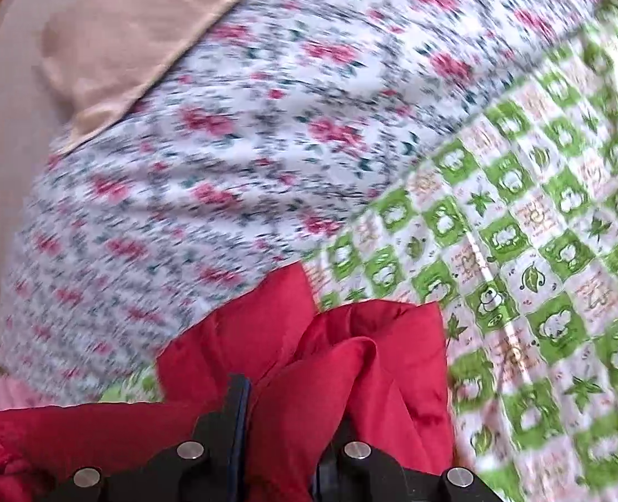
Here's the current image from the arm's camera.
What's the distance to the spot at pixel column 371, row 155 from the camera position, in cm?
35.3
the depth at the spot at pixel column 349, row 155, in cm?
35.2
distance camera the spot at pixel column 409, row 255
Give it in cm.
32.7
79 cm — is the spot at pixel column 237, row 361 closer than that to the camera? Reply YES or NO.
YES
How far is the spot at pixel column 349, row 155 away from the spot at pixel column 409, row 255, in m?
0.120
